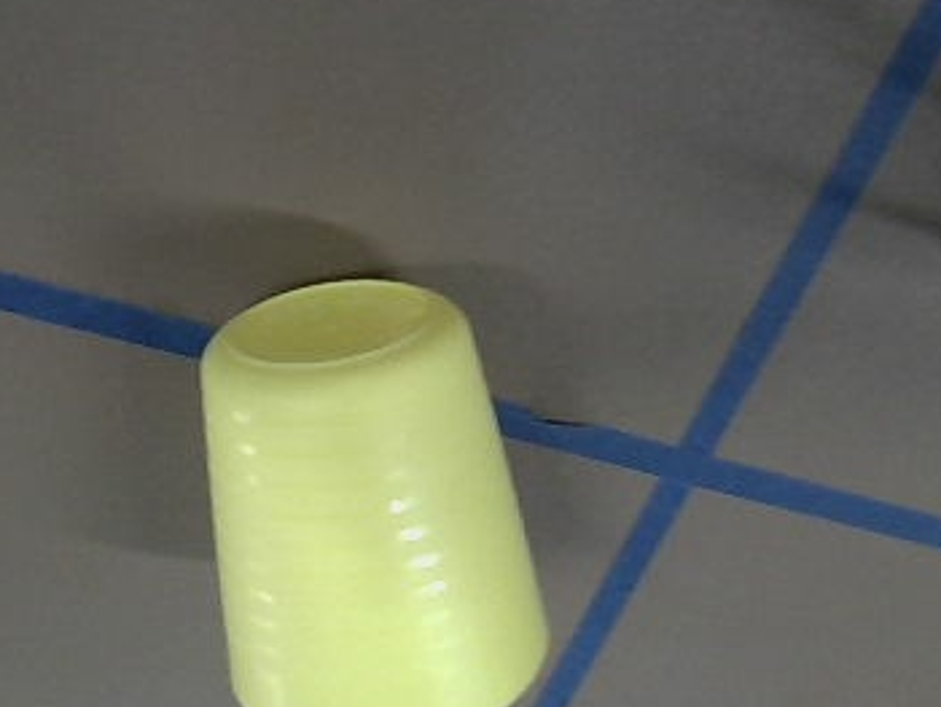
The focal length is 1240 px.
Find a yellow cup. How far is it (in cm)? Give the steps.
Location: (377, 584)
Edges: (216, 535), (515, 497)
Apparent size = sqrt((515 - 216)**2 + (535 - 497)**2) = 301 px
Real size ~ 6.4 cm
Depth = focal length * real size / apparent size = 1240 * 6.4 / 301 = 26.4 cm
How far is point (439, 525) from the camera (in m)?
0.248
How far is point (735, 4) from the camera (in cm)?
26.1
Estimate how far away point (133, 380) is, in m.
0.297
